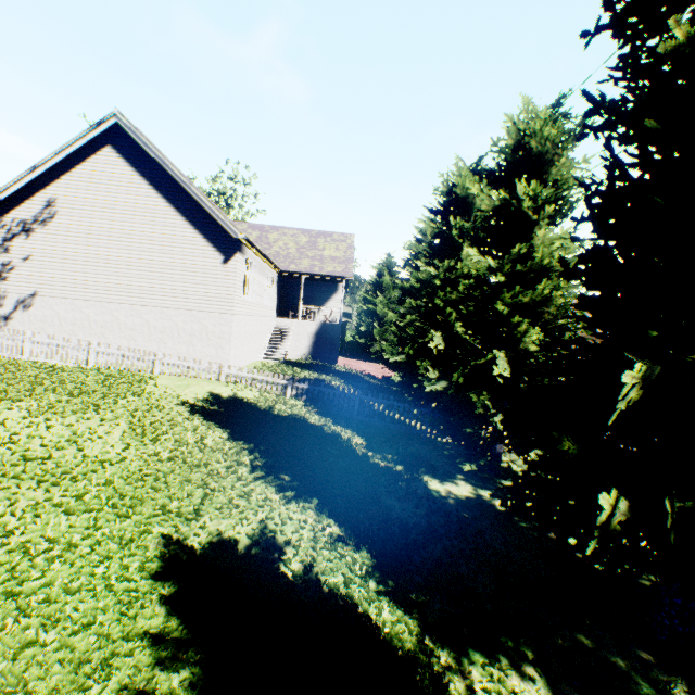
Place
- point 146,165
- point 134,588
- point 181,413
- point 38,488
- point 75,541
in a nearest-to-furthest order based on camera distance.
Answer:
point 134,588, point 75,541, point 38,488, point 181,413, point 146,165

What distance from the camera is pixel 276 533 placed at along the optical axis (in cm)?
549

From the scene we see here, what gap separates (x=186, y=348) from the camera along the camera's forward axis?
15.5 meters

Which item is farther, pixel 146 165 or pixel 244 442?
pixel 146 165

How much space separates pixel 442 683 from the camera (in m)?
3.86

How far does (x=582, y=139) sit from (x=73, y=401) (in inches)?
476

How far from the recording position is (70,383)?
10.5 metres

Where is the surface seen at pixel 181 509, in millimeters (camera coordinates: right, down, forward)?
(-2619, 2568, 5496)

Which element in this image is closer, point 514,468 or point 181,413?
point 181,413

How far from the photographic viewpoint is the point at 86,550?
434cm

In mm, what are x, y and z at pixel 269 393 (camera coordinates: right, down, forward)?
(-2961, 1760, 13250)

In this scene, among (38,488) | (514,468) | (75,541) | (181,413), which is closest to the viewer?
(75,541)

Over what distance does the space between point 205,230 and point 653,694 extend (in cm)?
1742

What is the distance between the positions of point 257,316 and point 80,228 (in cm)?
887

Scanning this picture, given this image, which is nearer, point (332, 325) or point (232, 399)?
point (232, 399)

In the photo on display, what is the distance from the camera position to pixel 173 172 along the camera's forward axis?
14.4 m

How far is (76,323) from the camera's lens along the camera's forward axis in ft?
50.0

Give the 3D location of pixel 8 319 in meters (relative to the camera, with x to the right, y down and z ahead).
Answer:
(-14.78, -1.21, 15.13)

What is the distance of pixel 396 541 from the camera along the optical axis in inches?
253

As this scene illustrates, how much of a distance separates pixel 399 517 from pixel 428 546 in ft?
3.04

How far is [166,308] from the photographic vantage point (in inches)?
604

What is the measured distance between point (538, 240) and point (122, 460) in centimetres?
1117

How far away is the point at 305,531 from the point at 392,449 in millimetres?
5995
